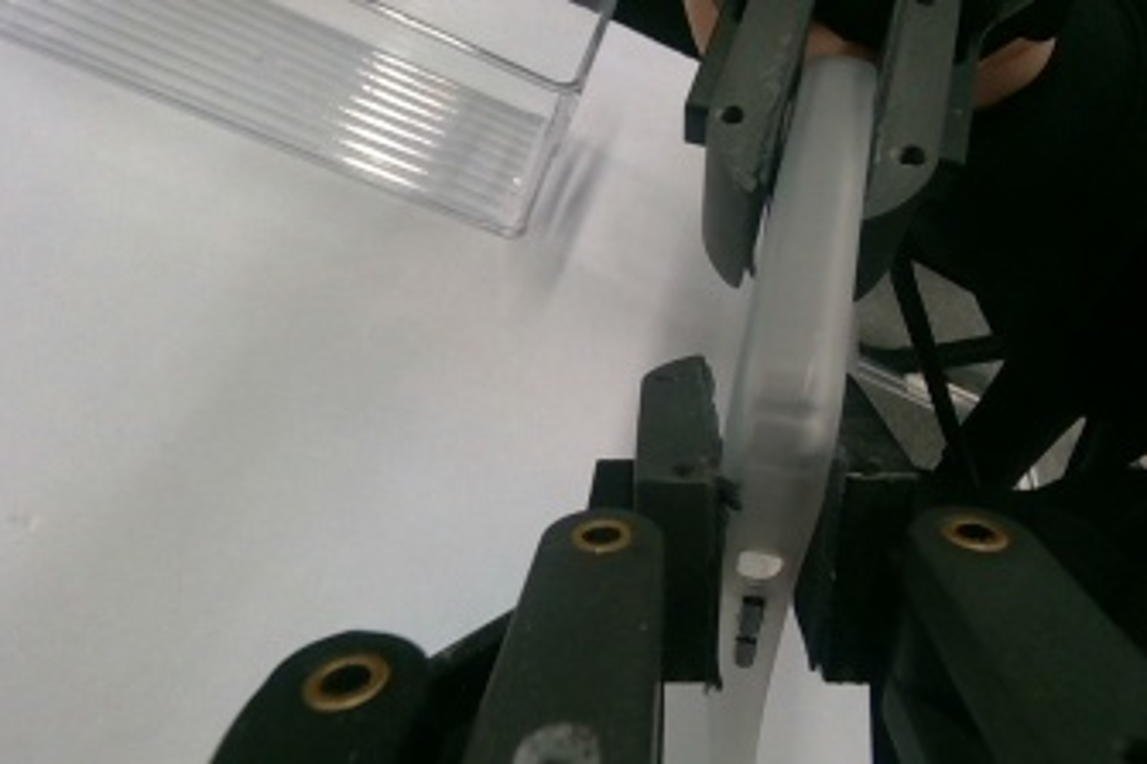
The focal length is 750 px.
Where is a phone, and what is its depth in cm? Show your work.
Location: (778, 426)
Opposite edges: (732, 404), (836, 423)
Size in pixels = √((836 − 732)² + (423 − 404)²) = 106 px
Real size ≈ 1.1 cm
Distance from the camera = focal length × real size / size in pixels = 750 × 1.1 / 106 = 7.8 cm
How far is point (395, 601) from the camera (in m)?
0.209
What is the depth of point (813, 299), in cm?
8.1
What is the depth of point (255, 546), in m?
0.202
